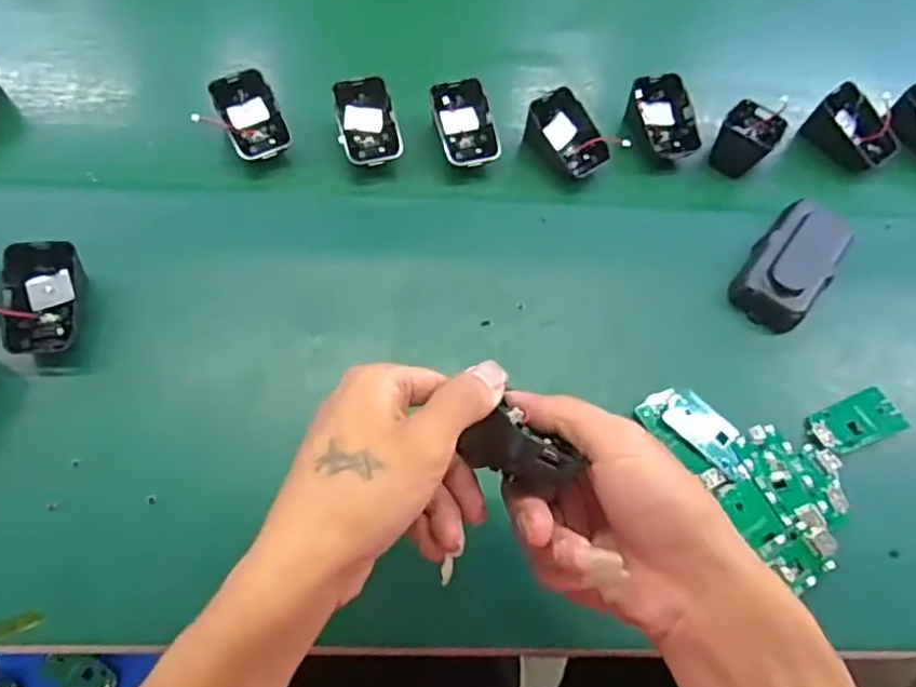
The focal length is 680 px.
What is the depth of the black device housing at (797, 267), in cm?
48.4
